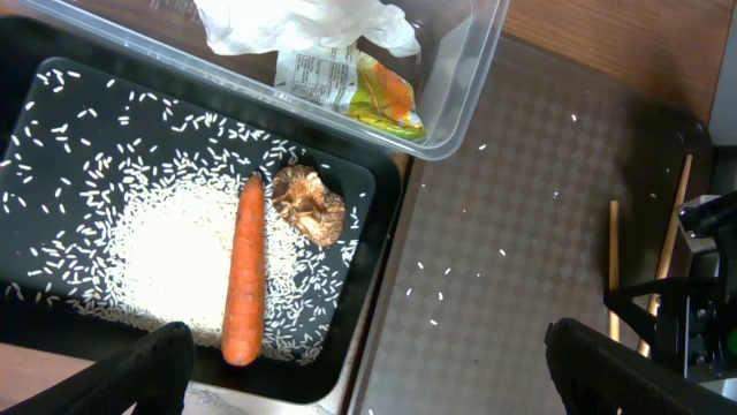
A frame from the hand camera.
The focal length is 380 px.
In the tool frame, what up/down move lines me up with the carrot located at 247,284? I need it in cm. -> Down 9.1cm
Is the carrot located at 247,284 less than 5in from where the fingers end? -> Nope
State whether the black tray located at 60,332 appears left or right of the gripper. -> Left
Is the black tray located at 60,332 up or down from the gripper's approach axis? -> Down
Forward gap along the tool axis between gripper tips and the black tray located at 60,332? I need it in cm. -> 11.4cm
